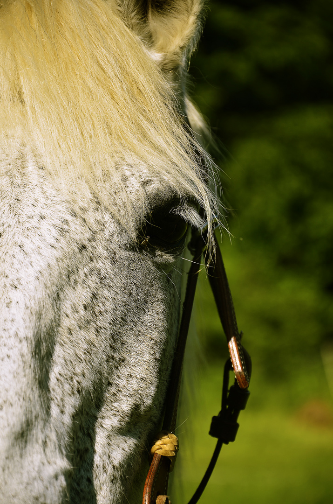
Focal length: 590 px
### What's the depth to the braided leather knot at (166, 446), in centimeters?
about 45.3 centimeters

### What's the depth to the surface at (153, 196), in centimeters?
about 45.6 centimeters

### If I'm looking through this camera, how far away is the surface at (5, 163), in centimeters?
about 42.3 centimeters

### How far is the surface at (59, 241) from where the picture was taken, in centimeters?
about 40.8 centimeters

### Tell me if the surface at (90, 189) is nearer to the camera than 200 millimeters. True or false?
false

